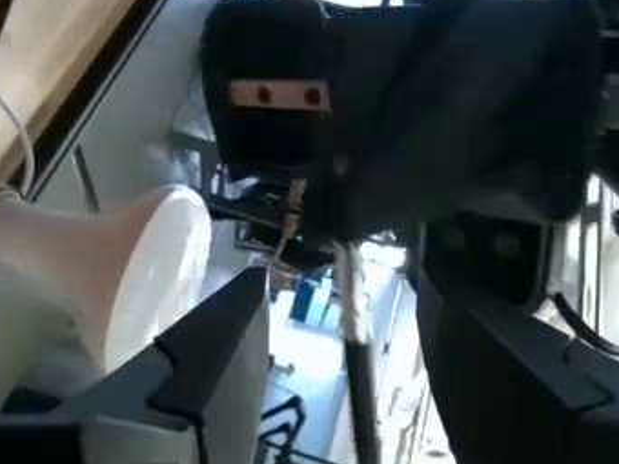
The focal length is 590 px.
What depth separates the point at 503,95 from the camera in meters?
0.139

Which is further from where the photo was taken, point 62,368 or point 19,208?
point 62,368

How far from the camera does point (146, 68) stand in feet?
9.080

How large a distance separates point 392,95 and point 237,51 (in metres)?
0.095

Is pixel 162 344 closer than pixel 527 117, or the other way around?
pixel 162 344

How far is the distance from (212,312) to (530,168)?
0.098 metres

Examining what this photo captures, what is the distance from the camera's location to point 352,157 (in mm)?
120

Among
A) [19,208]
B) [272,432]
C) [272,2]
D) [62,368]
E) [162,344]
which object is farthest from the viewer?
[272,432]

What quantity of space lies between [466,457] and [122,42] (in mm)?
494

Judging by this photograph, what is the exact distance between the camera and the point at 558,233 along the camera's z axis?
0.193 metres

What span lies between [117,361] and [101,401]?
8.10 inches

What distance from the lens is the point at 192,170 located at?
380.2 centimetres

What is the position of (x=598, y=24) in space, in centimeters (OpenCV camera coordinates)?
(6.6, -4.7, 13.3)

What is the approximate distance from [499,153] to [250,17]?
0.334 ft

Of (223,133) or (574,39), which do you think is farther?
(223,133)

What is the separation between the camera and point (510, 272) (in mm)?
204

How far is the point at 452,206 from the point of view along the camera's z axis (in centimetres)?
13.3

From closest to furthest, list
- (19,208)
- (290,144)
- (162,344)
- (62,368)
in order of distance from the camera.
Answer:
(162,344)
(290,144)
(19,208)
(62,368)

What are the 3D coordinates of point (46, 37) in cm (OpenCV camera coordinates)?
(-18.5, -13.7, 40.6)

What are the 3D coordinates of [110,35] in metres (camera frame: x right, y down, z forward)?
(-0.172, -0.169, 0.498)

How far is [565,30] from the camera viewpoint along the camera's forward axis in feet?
0.441

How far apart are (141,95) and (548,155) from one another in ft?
9.394

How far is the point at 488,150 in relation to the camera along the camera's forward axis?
0.141 meters
